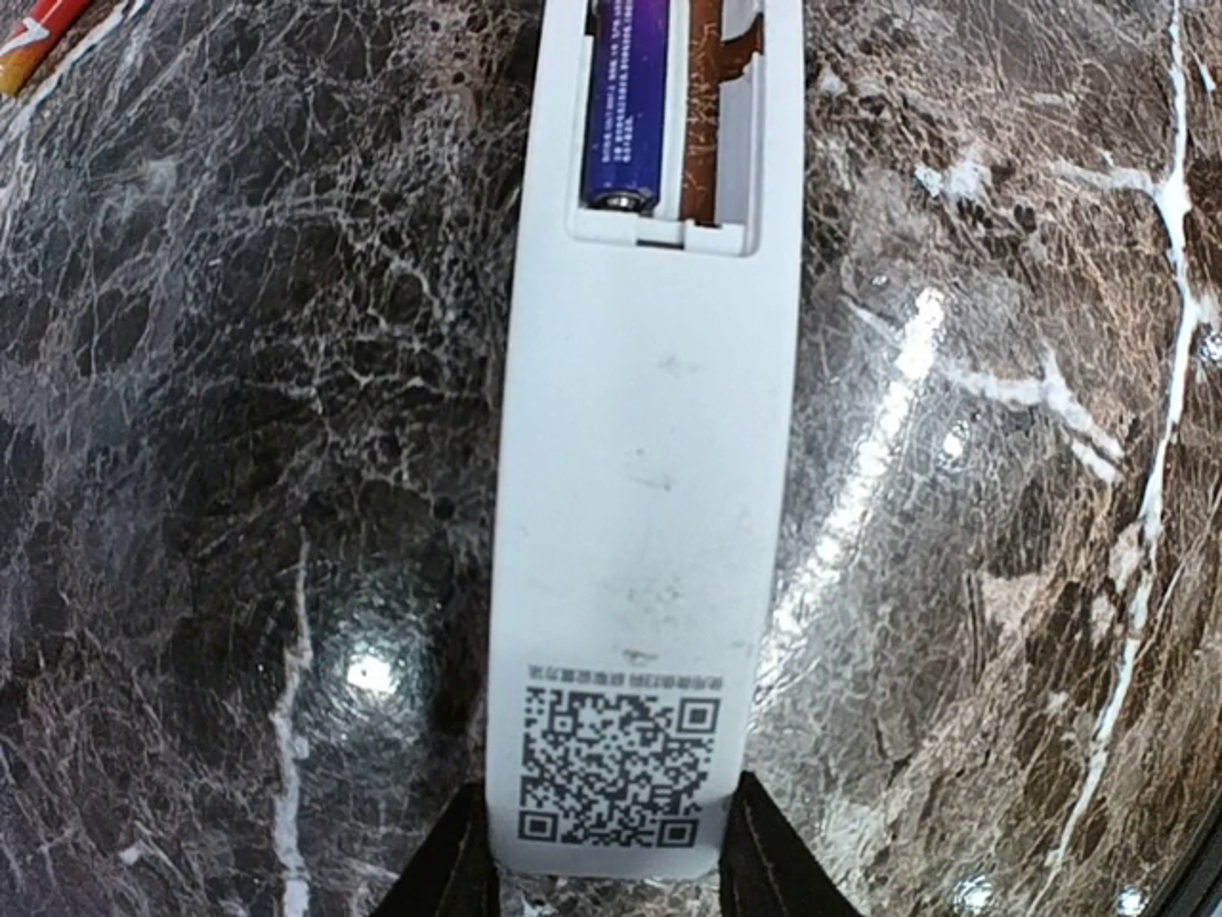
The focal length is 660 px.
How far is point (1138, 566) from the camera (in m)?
0.106
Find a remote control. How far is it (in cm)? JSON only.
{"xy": [640, 575], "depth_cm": 7.8}
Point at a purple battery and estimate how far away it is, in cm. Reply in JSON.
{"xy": [629, 106], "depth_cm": 7.6}
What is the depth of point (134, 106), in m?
0.092
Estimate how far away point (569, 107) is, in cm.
7.5
